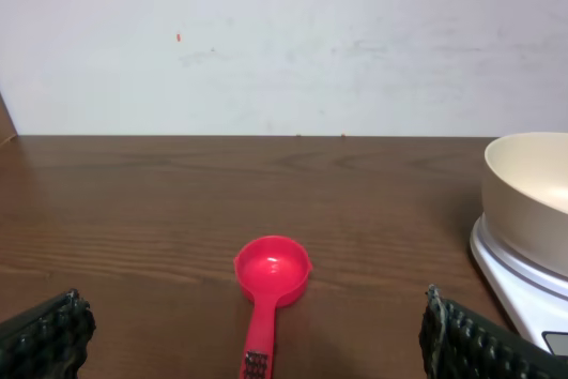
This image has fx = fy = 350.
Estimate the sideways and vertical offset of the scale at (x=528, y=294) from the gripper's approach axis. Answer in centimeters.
21.2 to the right, then 11.8 down
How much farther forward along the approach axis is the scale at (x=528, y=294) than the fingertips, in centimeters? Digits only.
13.7
